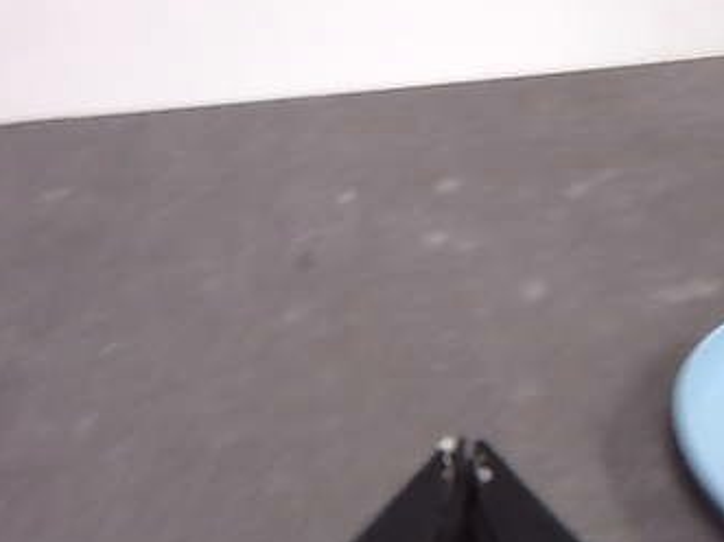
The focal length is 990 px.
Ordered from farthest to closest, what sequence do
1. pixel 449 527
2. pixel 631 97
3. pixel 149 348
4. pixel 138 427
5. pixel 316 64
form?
pixel 316 64 → pixel 631 97 → pixel 149 348 → pixel 138 427 → pixel 449 527

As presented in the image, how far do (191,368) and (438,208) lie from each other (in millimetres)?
199

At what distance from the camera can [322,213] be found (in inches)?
24.12

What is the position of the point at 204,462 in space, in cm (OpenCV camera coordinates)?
(-6.4, 7.8, 41.5)

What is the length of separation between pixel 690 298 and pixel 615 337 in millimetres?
53

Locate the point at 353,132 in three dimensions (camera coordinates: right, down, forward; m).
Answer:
(-0.006, -0.101, 0.728)

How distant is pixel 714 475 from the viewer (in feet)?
1.129

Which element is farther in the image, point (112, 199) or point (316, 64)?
point (316, 64)

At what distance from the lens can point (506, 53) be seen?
0.805m

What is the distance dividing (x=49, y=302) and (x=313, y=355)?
158mm

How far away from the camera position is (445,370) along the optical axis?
17.91 inches

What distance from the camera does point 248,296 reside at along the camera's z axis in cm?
53.1

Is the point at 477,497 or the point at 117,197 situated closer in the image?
the point at 477,497

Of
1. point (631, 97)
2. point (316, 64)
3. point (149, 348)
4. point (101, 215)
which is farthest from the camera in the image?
point (316, 64)

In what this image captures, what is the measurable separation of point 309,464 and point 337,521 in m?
0.036

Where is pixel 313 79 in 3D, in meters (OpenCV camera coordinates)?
(-0.038, -0.153, 0.804)

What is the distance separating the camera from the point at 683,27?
805 millimetres

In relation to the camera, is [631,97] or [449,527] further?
[631,97]

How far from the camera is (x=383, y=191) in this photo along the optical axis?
0.634 meters

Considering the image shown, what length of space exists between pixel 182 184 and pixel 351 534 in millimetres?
354

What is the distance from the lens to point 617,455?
39.1 cm

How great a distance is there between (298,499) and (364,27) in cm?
48.8

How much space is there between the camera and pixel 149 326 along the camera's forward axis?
0.513 meters
